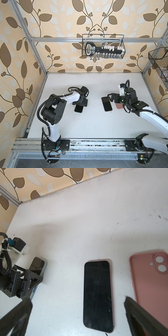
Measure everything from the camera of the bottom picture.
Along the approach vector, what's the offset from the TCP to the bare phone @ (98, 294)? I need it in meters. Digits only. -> 0.100
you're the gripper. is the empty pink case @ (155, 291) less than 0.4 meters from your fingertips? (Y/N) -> Y
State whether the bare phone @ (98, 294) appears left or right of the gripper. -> right
